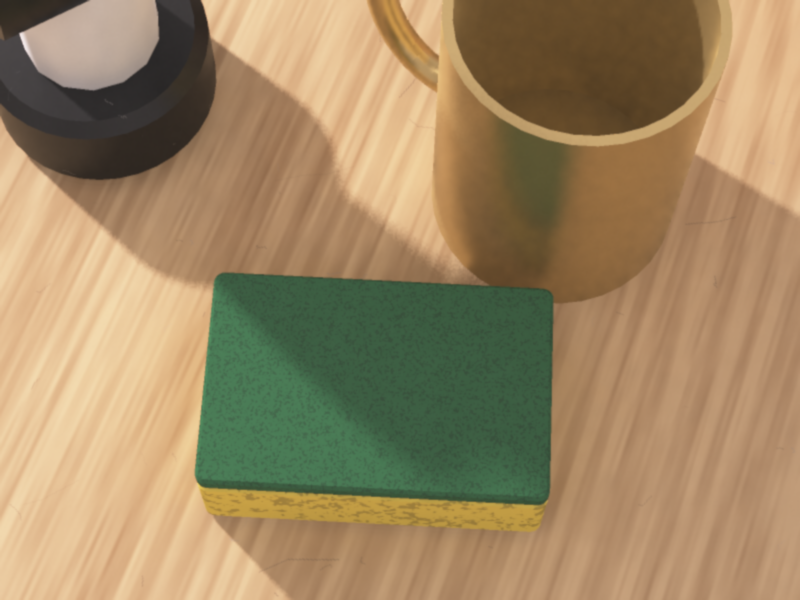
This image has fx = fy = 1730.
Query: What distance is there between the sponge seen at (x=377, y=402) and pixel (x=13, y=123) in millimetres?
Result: 148
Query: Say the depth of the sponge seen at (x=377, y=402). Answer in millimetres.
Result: 491
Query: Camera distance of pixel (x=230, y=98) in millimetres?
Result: 568
